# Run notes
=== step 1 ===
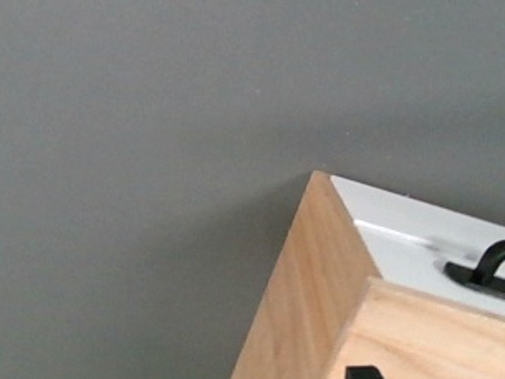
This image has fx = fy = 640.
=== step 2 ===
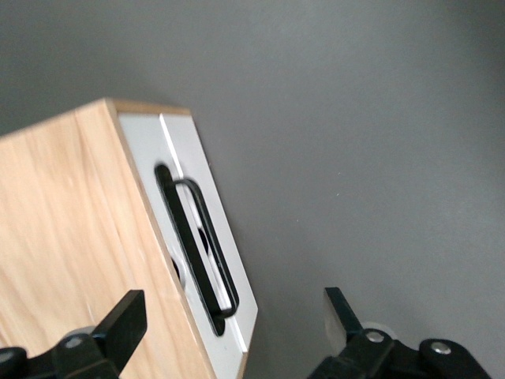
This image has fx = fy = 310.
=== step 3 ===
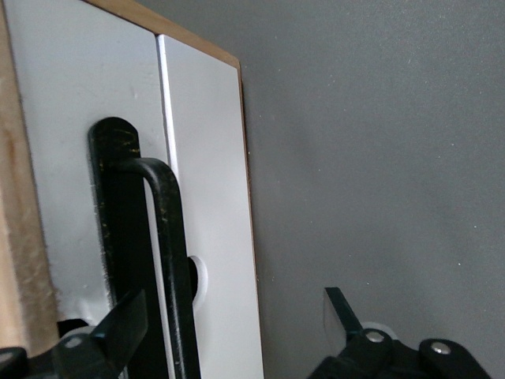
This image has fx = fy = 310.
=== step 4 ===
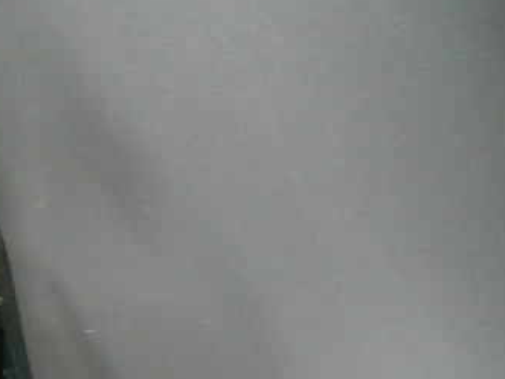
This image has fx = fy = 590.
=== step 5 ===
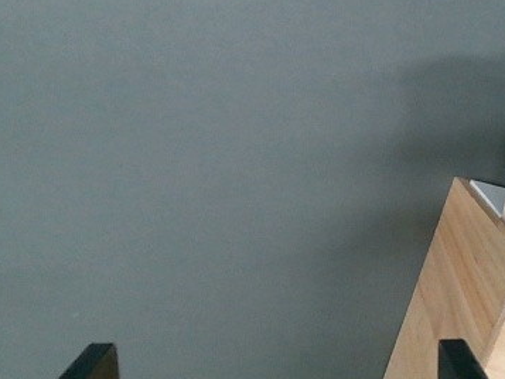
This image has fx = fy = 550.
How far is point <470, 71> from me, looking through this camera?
0.506m

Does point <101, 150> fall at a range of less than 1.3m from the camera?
yes

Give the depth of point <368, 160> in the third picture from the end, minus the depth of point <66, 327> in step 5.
-0.395m

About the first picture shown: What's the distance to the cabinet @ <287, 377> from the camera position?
0.450m

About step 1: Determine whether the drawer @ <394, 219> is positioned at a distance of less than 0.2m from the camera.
no

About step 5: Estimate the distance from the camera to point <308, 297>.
0.603m

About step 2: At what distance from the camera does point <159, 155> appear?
0.329m

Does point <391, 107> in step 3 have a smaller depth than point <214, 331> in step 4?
yes

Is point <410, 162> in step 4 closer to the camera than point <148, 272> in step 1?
yes

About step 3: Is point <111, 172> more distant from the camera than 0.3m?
no

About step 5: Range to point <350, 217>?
0.567m

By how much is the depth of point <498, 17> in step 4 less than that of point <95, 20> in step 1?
0.213m

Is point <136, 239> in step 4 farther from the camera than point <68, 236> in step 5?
no

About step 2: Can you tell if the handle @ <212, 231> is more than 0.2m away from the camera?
yes

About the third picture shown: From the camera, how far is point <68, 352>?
0.100m

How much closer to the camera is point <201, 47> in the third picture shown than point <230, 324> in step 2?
0.158m

